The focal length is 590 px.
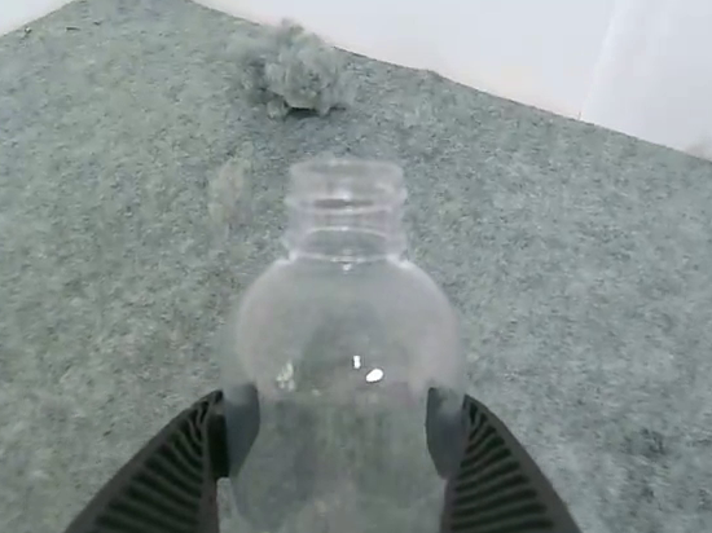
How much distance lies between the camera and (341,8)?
353 millimetres

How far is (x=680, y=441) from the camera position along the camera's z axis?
0.654 ft

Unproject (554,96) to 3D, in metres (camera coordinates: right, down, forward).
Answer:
(0.103, -0.089, 0.314)

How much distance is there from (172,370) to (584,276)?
0.542 feet

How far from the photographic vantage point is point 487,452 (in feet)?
0.343

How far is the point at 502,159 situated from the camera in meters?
0.283

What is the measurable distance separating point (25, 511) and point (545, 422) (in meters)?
0.175

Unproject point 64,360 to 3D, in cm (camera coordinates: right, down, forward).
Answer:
(-11.0, 3.5, 21.7)

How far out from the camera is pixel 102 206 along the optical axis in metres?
0.268

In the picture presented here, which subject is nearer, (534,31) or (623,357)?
(623,357)

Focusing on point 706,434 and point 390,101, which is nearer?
point 706,434

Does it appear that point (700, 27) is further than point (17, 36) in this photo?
No

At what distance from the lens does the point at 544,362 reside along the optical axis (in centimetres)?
21.7

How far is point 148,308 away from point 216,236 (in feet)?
0.146

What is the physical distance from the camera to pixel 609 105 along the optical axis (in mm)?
303

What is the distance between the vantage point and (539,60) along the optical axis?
309mm

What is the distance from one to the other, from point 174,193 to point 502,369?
0.547 ft
